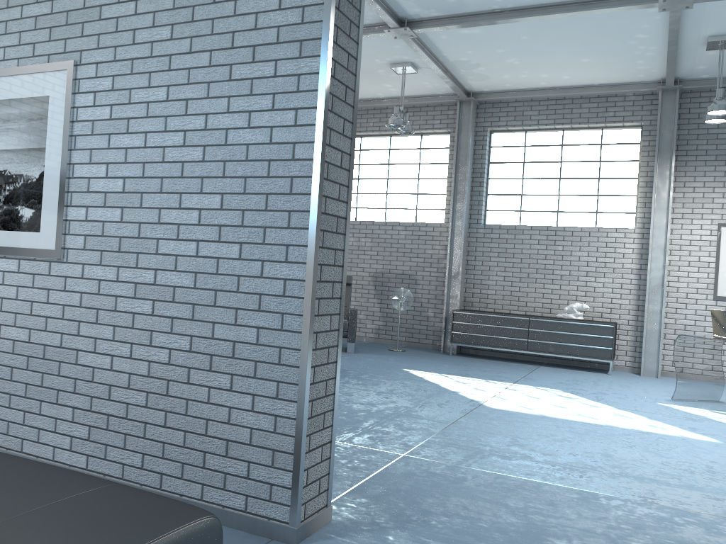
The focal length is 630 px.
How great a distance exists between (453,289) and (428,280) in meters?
0.54

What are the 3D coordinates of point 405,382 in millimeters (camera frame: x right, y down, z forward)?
(456, 1180, 6686)

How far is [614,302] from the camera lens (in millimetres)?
8877

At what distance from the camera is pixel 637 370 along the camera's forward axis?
343 inches

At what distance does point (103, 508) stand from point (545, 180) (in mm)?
8627

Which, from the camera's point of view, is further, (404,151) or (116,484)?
(404,151)

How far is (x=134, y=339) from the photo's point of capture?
298cm

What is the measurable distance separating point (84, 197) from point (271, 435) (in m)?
1.55

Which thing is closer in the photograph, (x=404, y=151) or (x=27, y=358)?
(x=27, y=358)

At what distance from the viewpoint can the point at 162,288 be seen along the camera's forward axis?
2.92 metres

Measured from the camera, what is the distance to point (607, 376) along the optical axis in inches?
323

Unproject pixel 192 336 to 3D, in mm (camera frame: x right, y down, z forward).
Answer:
(-769, 289, 2836)

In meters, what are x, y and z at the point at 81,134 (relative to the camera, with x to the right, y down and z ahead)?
(-1.42, -0.69, 3.17)

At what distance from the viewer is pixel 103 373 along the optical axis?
10.0 ft

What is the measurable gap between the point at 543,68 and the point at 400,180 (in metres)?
3.05

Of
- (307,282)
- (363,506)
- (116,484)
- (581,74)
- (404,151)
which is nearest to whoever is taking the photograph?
(116,484)

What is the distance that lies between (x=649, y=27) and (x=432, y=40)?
7.87ft

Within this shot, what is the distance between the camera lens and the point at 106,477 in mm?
3028

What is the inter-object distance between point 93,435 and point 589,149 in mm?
8177

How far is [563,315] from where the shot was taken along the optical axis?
8.86 metres

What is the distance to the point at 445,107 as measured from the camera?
10.0 meters

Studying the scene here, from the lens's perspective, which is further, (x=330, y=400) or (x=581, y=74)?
(x=581, y=74)

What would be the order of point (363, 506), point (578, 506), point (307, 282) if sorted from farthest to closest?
1. point (578, 506)
2. point (363, 506)
3. point (307, 282)
